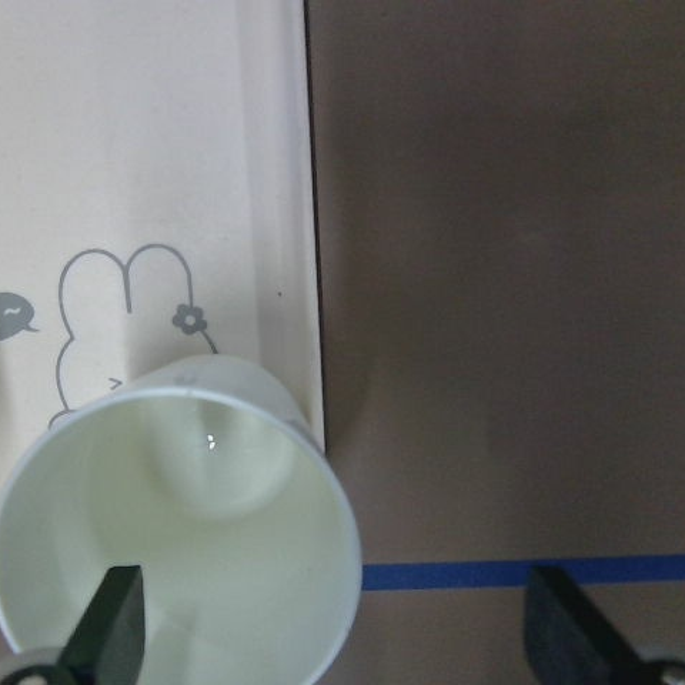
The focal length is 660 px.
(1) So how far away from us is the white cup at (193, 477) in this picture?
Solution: 220 millimeters
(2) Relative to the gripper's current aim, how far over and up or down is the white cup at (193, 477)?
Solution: 45 millimeters left / 7 millimeters up
